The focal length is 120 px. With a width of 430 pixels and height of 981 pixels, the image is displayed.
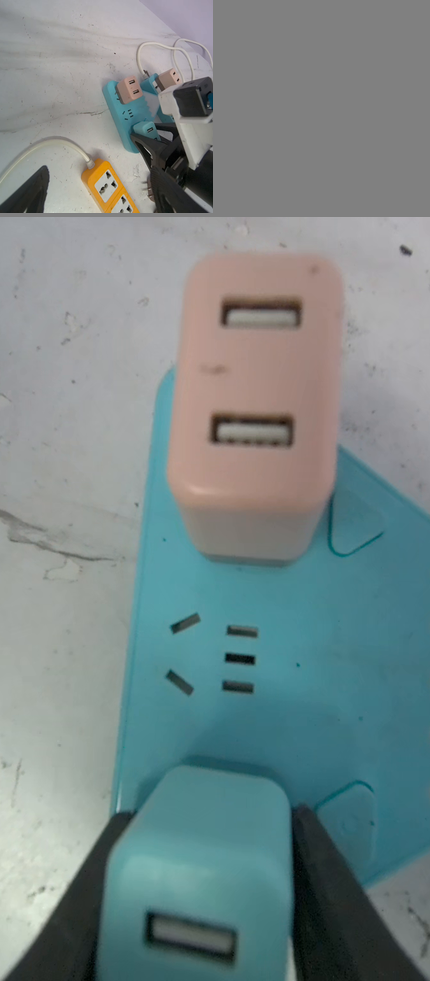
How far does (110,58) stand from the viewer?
0.31 metres

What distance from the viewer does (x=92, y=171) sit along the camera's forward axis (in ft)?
0.65

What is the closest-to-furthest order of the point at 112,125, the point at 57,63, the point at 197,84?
the point at 197,84, the point at 57,63, the point at 112,125

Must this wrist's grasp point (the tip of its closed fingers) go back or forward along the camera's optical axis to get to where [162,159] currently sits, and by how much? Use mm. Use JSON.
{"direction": "forward", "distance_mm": 65}

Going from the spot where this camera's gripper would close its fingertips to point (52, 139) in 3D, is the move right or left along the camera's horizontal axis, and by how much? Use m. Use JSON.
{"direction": "left", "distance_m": 0.089}

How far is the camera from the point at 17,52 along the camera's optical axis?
205mm

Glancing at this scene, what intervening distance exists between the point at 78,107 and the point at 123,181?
171mm

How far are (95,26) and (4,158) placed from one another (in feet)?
1.05

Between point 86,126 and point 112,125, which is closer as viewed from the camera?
point 86,126

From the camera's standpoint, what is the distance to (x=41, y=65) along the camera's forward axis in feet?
0.72

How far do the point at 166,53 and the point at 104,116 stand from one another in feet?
1.17

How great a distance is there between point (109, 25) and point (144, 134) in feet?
0.95

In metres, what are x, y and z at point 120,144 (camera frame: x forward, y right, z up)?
(0.267, 0.030, -0.078)

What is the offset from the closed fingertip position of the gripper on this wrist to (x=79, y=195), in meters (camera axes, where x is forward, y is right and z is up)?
(0.110, -0.042, -0.092)

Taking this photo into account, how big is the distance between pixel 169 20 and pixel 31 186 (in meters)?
0.68

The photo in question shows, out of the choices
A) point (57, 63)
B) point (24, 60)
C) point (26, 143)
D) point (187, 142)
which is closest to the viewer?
point (187, 142)

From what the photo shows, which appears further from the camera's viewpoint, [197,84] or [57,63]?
[57,63]

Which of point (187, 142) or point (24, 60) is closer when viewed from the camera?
point (187, 142)

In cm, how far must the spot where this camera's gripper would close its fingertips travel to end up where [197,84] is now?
12.3

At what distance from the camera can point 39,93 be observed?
0.21 metres

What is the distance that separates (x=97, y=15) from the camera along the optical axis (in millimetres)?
319

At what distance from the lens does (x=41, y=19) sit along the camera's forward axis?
0.24 m

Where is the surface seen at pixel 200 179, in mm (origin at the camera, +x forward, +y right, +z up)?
(147, 110, -80)

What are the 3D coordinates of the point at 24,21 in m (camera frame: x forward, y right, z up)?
(0.221, -0.158, 0.154)

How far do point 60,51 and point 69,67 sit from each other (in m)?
0.04

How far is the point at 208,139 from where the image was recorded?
0.480 feet

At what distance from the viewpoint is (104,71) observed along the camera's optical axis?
0.29 m
